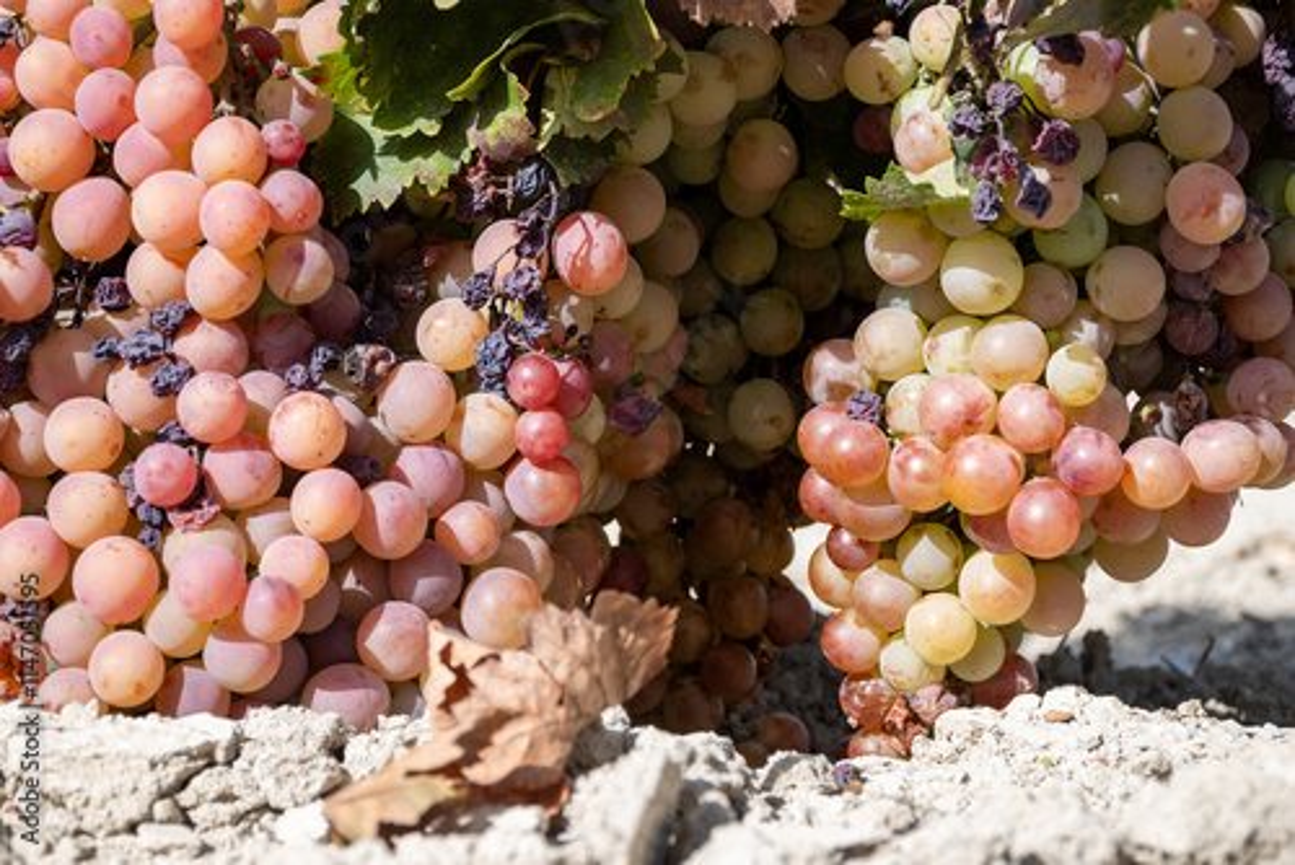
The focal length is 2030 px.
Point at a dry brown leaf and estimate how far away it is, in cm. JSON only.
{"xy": [511, 713], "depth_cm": 43.6}
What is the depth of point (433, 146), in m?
0.550
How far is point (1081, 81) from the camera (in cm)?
52.6
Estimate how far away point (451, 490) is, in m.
0.543
